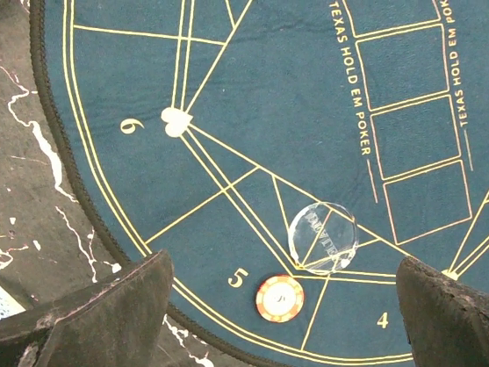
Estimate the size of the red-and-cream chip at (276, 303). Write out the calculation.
True span: about 4.1 cm
Edges: (267, 319), (292, 277)
Apparent span = sqrt((292 - 267)^2 + (319 - 277)^2) = 49 px
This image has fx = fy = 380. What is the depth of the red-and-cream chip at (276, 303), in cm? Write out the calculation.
Depth = focal length * true span / apparent span = 380 * 4.1 / 49 = 31.8 cm
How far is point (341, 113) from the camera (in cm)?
32.8
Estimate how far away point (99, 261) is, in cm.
29.5
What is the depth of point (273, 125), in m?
0.313
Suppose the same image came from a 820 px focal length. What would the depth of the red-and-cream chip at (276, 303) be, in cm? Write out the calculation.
Depth = focal length * true span / apparent span = 820 * 4.1 / 49 = 68.6 cm
